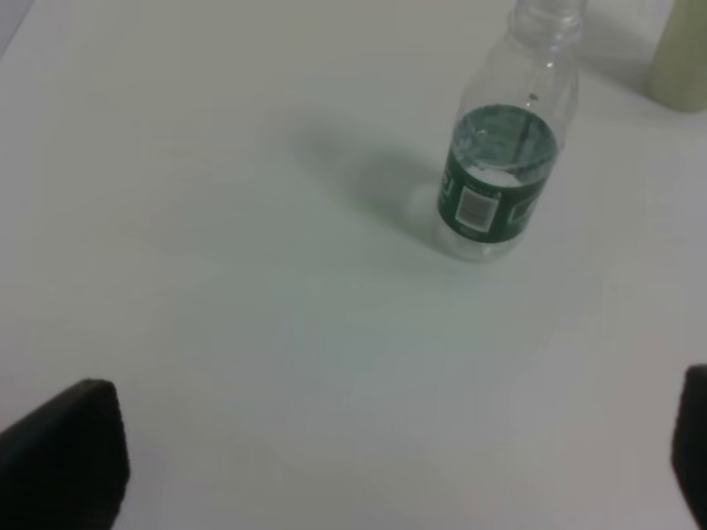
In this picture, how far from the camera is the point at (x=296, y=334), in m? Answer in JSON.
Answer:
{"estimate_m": 0.374}
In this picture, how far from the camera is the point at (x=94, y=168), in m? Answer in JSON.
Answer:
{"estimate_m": 0.448}
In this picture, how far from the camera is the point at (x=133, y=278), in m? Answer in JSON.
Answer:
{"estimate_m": 0.393}
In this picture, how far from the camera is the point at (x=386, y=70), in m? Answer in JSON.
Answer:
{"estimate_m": 0.525}
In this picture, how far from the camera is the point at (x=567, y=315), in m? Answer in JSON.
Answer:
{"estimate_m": 0.390}
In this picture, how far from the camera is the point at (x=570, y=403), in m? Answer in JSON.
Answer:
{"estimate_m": 0.355}
